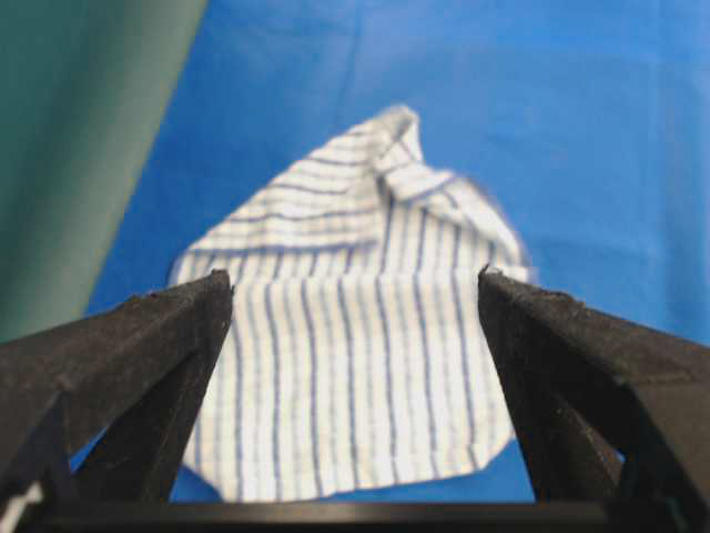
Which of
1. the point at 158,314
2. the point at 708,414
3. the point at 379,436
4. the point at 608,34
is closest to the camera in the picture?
the point at 708,414

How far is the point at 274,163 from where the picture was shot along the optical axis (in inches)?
24.61

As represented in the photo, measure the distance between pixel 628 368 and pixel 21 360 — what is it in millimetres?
86

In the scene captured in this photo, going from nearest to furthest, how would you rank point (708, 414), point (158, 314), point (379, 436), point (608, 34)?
point (708, 414) < point (158, 314) < point (379, 436) < point (608, 34)

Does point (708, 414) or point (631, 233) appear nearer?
point (708, 414)

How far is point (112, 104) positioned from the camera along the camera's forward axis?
23.76 inches

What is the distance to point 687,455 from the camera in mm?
87

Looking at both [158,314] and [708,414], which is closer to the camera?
[708,414]

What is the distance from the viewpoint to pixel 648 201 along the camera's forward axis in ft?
1.861

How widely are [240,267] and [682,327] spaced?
33.6cm

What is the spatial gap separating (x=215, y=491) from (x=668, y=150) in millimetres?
453

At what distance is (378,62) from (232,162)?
6.87 inches

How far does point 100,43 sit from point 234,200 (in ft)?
0.559

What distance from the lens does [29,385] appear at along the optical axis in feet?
0.307

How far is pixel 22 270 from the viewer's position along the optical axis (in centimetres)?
52.5

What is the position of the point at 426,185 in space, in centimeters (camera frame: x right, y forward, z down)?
(6.9, 58.5, -6.2)

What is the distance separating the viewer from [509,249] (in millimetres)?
549

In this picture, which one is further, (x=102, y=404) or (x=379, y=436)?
(x=379, y=436)

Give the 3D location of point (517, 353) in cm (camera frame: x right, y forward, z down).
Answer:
(3.4, 13.7, 1.8)

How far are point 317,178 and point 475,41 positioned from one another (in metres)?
0.217

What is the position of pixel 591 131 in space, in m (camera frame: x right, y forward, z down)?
(0.216, 0.610, -0.112)

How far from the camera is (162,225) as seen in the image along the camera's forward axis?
60.1 cm

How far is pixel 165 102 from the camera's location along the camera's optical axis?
663 mm
